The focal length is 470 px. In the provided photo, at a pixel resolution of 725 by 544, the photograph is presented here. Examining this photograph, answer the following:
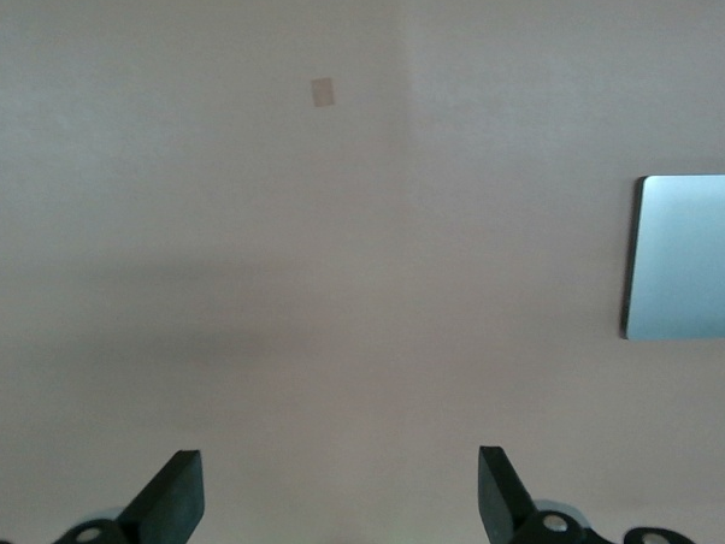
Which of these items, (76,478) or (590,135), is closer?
(590,135)

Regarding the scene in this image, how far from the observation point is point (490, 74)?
21.05 inches

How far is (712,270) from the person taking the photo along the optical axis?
0.581 m

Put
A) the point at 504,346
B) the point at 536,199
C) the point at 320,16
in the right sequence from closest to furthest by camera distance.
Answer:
1. the point at 320,16
2. the point at 536,199
3. the point at 504,346

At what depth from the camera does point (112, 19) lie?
1.692 feet

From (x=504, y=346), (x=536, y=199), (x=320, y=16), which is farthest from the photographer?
(x=504, y=346)

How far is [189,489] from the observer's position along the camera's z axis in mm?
140

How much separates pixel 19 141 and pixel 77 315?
0.212 m

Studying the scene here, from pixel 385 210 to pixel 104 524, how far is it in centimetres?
48.3

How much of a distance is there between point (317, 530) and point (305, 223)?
43.5 cm

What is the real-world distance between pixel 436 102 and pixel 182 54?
0.290 m

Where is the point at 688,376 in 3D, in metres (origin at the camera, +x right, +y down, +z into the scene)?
(0.443, 0.142, 0.617)

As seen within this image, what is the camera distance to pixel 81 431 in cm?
61.4

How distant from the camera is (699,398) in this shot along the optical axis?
62.5cm

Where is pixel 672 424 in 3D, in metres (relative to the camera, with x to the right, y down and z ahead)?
(0.432, 0.212, 0.632)

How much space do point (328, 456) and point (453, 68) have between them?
517 millimetres

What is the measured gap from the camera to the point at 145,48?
1.714ft

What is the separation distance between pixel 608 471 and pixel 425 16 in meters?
0.645

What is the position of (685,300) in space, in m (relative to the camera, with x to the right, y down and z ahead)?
(0.418, 0.037, 0.589)

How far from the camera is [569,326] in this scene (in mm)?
599

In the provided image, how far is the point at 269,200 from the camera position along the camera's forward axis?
0.559 metres

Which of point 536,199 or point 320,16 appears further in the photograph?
point 536,199

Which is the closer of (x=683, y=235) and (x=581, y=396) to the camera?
(x=683, y=235)
